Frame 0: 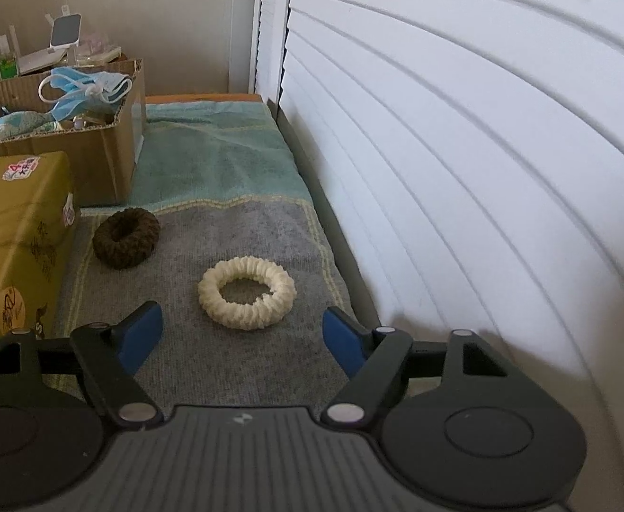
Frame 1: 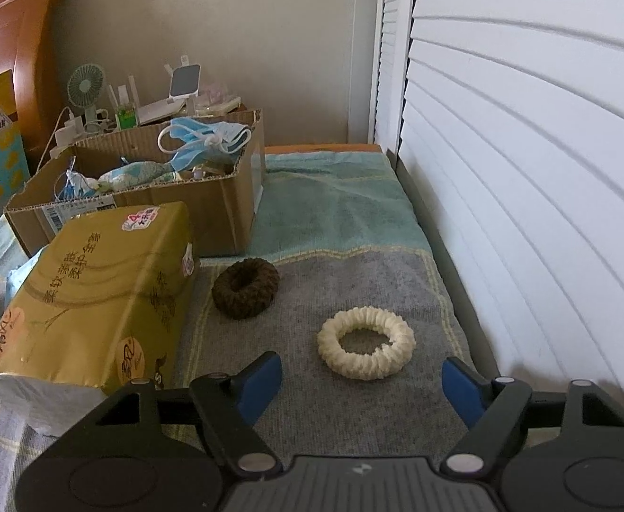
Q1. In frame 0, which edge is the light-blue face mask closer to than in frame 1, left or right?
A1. left

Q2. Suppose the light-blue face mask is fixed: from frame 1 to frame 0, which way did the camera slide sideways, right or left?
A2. right

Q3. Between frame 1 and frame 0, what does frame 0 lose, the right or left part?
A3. left

